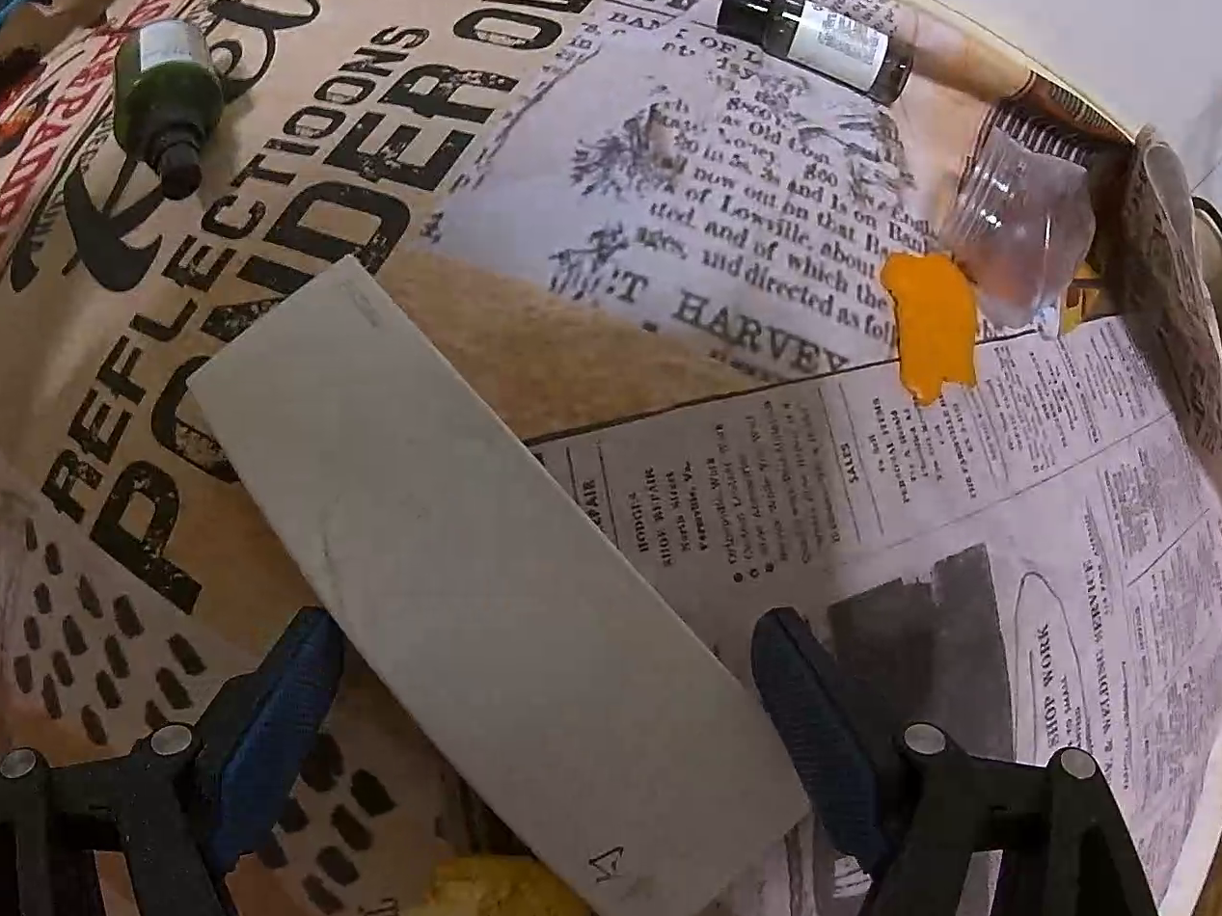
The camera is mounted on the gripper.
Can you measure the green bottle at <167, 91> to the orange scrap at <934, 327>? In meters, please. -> 0.228 m.
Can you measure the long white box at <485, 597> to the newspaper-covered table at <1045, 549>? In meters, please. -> 0.142 m.
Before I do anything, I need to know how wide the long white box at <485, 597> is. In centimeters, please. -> 4.6 cm.
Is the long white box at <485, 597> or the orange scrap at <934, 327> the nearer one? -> The long white box.
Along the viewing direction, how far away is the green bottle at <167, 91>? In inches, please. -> 4.8 in.
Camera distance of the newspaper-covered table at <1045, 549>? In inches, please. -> 4.5 in.
